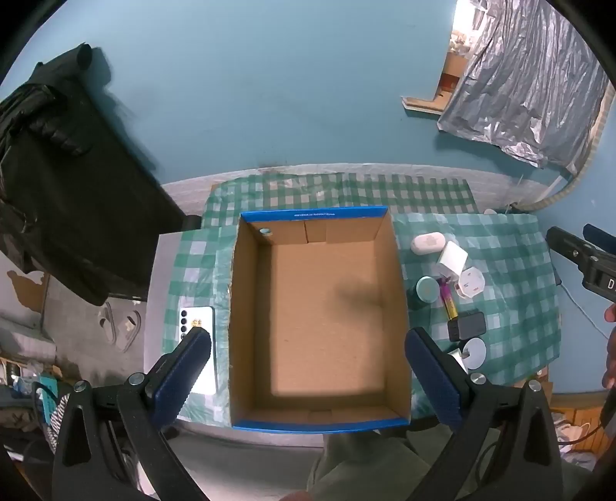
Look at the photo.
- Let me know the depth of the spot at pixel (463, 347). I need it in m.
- roughly 0.335 m
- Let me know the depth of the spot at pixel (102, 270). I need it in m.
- roughly 0.588 m
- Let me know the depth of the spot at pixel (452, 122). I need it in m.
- roughly 0.557 m
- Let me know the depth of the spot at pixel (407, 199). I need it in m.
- roughly 0.858 m
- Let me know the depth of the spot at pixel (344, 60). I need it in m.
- roughly 0.466 m
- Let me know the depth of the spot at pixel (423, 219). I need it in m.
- roughly 0.446 m
